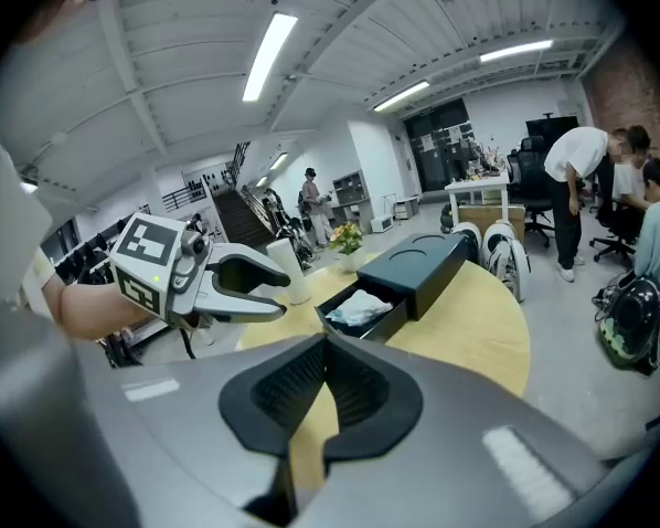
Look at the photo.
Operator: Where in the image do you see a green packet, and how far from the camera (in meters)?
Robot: I don't see the green packet anywhere in the frame.
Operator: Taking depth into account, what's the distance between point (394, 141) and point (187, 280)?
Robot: 5.16 metres
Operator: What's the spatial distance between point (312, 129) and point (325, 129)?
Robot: 0.32 metres
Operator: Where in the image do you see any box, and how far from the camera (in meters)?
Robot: (429, 265), 0.29 metres
